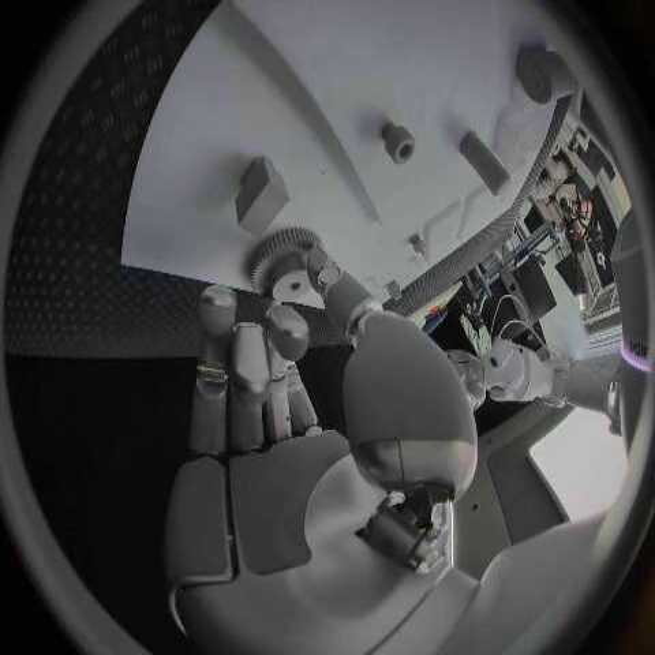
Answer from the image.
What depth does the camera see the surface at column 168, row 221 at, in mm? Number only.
68
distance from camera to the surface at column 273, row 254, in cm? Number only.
11.1
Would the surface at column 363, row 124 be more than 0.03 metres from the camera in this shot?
yes
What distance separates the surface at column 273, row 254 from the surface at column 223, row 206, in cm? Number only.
4.0
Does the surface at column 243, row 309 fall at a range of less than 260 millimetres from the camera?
yes
